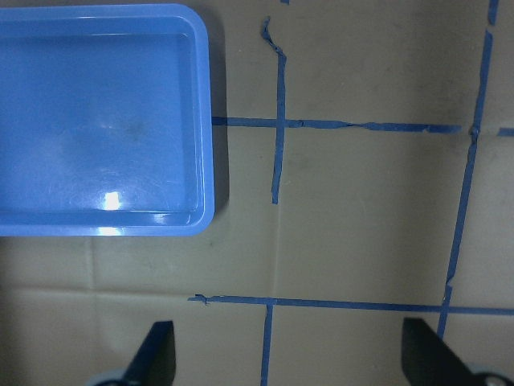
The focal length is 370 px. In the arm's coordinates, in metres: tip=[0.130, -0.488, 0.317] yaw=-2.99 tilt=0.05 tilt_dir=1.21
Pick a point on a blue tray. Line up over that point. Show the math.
Blue tray: at (106, 130)
Where the gripper would land: (274, 200)
Offset right in the picture ≈ -0.207 m
Offset up in the picture ≈ 0.093 m
Picture right, in the arm's axes = (cos(yaw), sin(yaw)) = (cos(-2.99), sin(-2.99)) = (-0.989, -0.151)
Picture up, in the arm's axes = (-sin(yaw), cos(yaw)) = (0.151, -0.989)
Move = offset right × picture right + offset up × picture up = -0.207 × (-0.989, -0.151) + 0.093 × (0.151, -0.989) = (0.219, -0.061) m
New position = tip + move = (0.130, -0.488) + (0.219, -0.061) = (0.349, -0.549) m
Length of the move = √(0.219² + (-0.061)²) = 0.227 m
Lined up already (within 0.02 m)? 0.227 ≥ 0.02, so no
